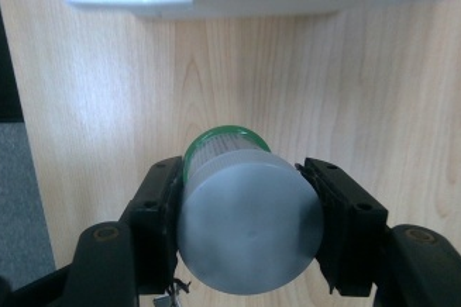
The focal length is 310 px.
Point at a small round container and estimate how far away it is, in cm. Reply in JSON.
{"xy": [251, 223], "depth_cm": 7.8}
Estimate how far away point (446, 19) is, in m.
0.223
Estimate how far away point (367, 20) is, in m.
0.219
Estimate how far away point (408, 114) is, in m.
0.244
